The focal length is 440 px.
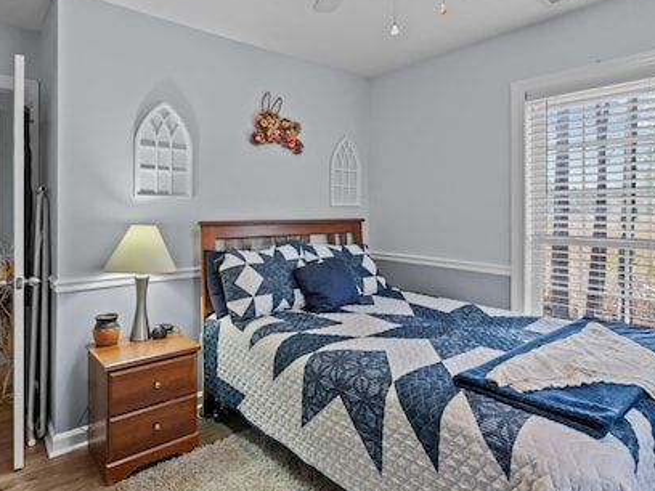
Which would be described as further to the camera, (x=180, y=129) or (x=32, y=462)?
(x=180, y=129)

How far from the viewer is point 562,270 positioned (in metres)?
2.86

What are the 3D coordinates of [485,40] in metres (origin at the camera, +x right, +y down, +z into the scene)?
(1.10, -1.44, 3.05)

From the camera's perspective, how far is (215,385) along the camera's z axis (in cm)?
270

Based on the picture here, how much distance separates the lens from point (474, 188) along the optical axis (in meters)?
3.21

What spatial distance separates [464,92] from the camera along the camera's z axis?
3.21m

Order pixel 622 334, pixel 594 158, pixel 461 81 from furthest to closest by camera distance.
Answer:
pixel 461 81
pixel 594 158
pixel 622 334

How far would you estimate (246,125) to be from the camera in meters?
3.11

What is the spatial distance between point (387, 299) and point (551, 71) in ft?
5.91

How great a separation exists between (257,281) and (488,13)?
2.16m

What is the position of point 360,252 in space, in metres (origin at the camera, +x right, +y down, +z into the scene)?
(0.24, 0.04, 3.35)

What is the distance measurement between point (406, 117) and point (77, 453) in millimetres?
3235

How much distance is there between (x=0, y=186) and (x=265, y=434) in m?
3.09

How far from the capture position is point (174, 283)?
2.79 metres

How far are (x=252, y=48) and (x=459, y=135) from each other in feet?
5.45

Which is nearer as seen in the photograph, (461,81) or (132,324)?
(132,324)

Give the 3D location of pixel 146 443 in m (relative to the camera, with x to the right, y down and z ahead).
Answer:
(-0.91, 0.99, 2.23)

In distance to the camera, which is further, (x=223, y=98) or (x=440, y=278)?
(x=440, y=278)

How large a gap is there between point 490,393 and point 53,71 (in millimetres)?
2654

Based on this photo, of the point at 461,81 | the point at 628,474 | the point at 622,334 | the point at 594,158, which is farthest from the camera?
the point at 461,81

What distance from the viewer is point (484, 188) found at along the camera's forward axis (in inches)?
124

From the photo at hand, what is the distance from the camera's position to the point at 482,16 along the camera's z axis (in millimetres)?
2680

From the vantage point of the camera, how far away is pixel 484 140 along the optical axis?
10.3 ft
